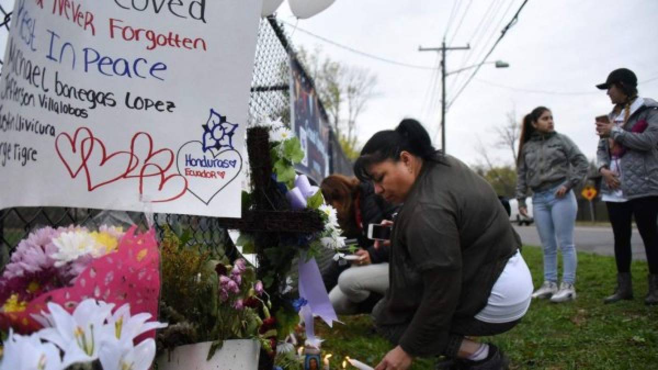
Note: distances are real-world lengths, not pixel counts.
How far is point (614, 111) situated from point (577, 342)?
2.06 metres

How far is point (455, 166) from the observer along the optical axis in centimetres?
263

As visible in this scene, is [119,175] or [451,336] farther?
[451,336]

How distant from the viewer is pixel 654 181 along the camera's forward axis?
13.9ft

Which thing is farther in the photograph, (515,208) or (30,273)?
(515,208)

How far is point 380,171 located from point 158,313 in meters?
1.29

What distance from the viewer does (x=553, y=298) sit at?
200 inches

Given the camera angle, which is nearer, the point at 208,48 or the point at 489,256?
the point at 208,48

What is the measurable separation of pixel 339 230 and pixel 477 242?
61 cm

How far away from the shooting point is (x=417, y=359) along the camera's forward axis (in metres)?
3.51

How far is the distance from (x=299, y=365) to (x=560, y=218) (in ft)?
10.2

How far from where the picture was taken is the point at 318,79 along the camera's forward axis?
108 feet

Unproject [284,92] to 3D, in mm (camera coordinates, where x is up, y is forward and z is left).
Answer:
(777, 4836, 376)

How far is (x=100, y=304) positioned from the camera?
1267 millimetres

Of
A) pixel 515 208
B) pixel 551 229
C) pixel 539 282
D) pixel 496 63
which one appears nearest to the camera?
pixel 551 229

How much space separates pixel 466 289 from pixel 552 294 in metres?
3.17

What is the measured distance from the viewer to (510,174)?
67125 millimetres

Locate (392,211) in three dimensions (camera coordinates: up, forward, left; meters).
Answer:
(-0.19, 4.20, -0.47)

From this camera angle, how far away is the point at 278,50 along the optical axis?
13.8 ft

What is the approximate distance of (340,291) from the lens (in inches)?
171

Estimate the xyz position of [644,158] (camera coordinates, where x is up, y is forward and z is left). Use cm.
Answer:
(20, 434, -238)

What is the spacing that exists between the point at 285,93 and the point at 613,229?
2891mm

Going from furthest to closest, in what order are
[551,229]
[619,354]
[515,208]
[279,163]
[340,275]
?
[515,208]
[551,229]
[340,275]
[619,354]
[279,163]
